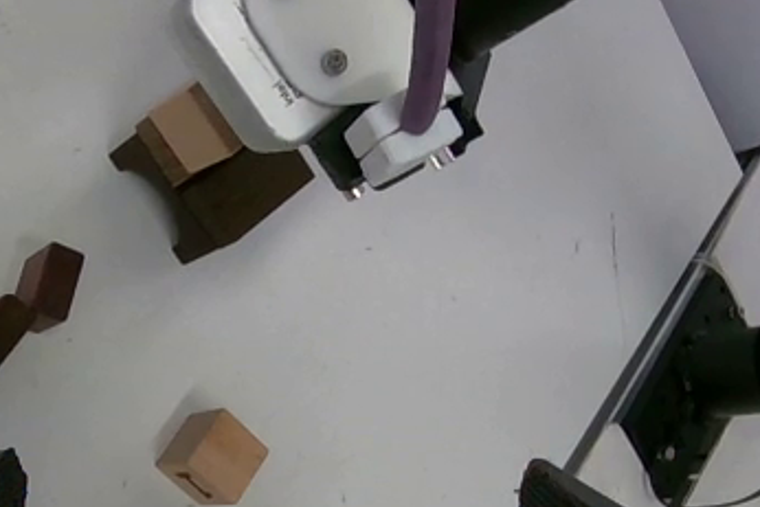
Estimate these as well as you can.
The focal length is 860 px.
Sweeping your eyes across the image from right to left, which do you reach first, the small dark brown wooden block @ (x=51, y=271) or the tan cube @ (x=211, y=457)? the tan cube
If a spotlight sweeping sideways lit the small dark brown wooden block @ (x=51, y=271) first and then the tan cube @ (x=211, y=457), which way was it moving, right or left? right
